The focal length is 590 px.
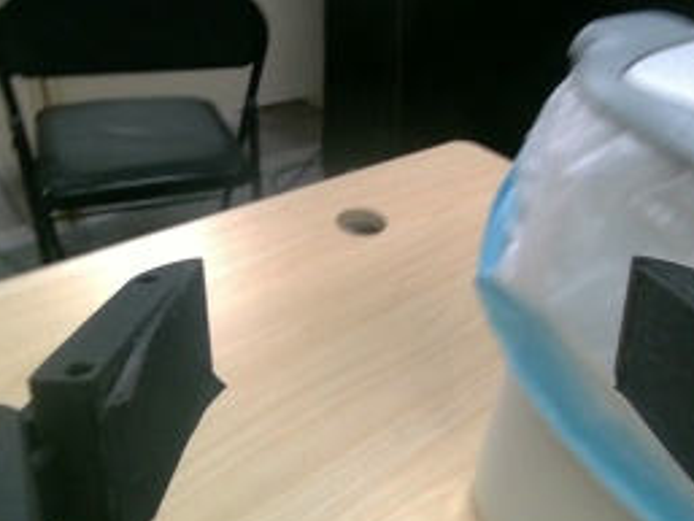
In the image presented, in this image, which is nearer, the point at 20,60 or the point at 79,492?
the point at 79,492

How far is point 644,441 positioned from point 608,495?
0.152 ft

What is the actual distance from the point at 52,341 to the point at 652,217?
0.384 metres

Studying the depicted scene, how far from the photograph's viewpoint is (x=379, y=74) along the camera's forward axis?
163.0cm

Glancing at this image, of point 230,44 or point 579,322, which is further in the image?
point 230,44

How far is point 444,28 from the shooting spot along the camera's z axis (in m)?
1.566

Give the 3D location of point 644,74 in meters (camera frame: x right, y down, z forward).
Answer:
(0.097, -0.061, 0.188)

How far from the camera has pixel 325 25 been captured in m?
1.470

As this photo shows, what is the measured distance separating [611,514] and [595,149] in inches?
5.80

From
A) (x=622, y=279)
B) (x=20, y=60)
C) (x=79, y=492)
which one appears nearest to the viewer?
(x=79, y=492)

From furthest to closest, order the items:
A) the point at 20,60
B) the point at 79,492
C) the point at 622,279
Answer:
the point at 20,60 > the point at 622,279 > the point at 79,492

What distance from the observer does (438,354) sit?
0.432 meters

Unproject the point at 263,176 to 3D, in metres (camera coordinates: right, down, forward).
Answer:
(-0.283, -0.285, 1.989)

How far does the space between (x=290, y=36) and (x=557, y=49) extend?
857 millimetres

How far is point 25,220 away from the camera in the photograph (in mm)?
1462

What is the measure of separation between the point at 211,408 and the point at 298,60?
1.712 metres

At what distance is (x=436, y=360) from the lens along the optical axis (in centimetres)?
42.6

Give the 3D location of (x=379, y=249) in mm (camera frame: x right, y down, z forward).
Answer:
(30, -10, 536)

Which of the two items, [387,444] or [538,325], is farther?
[387,444]

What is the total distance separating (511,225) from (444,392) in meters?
0.213

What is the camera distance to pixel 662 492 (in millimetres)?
195

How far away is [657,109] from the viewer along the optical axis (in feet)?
0.550

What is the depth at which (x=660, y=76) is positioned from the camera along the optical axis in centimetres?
18.8
